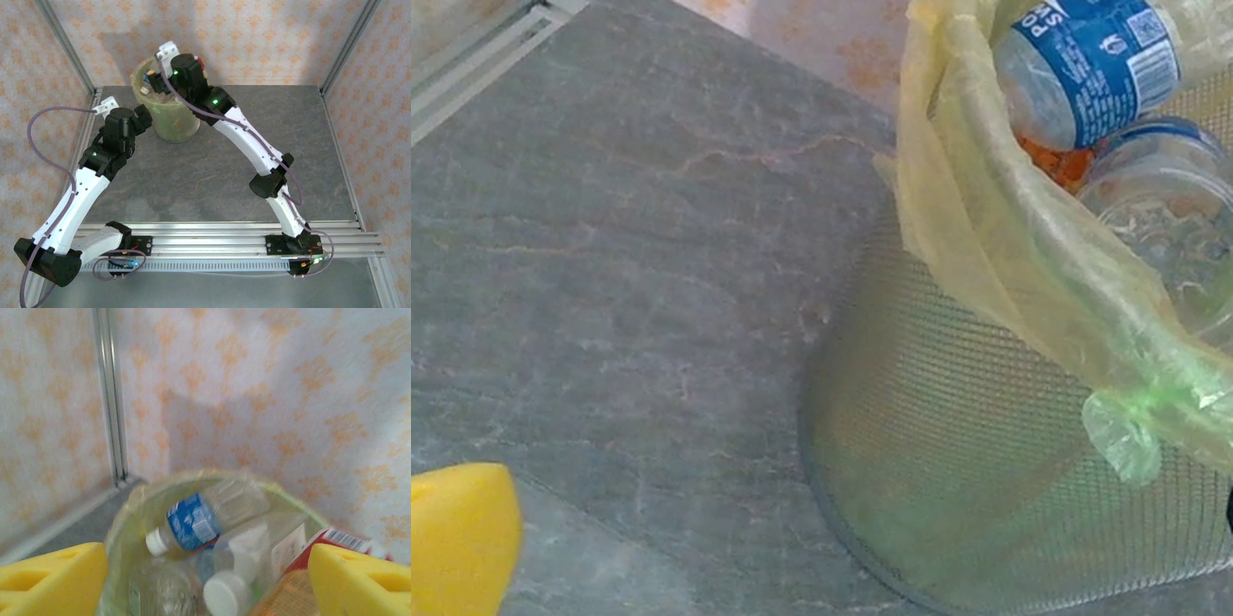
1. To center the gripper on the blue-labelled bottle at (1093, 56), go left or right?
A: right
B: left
A
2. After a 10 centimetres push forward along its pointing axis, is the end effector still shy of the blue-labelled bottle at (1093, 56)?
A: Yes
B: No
A
